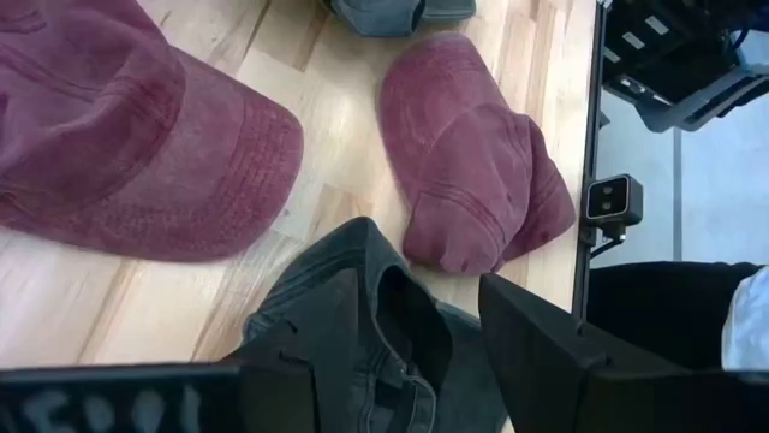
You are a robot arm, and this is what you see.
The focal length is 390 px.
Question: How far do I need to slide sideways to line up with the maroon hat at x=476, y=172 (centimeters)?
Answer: 5.7 cm right

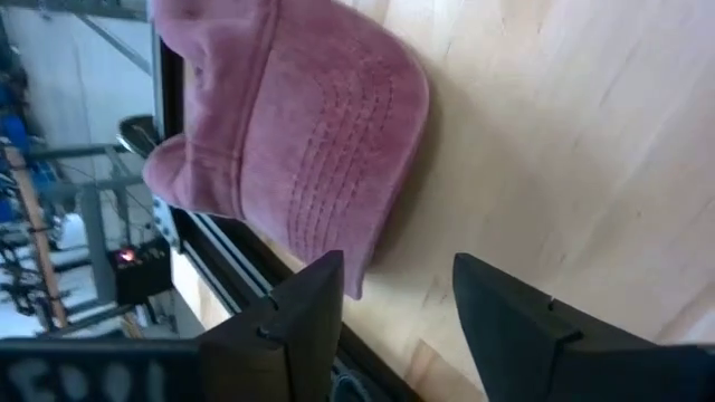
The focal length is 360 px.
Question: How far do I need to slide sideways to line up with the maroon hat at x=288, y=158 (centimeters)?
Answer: 4.2 cm left

